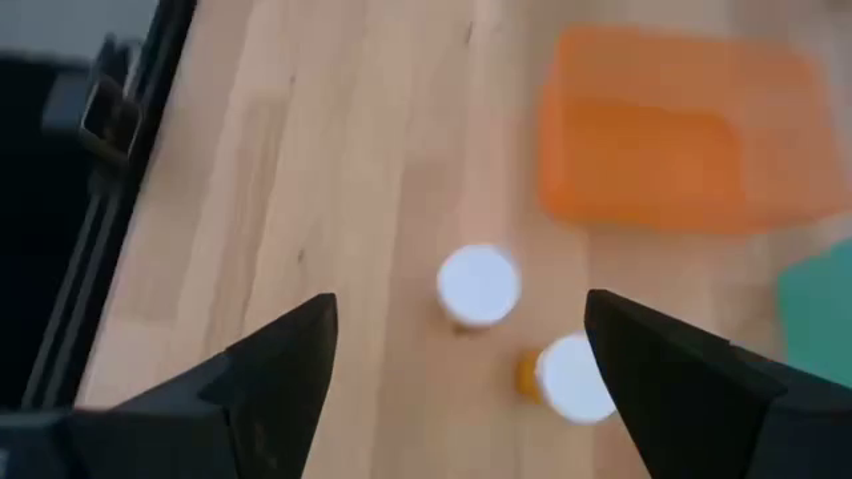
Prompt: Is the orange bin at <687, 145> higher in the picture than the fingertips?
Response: yes

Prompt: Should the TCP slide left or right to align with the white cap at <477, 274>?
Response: right

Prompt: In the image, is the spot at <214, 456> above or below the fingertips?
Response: below

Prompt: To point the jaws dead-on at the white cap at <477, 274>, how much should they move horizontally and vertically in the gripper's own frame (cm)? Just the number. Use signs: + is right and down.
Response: [1.7, 4.6]

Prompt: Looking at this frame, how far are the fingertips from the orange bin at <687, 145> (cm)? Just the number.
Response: 32.6

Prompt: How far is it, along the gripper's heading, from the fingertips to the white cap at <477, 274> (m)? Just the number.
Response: 0.119

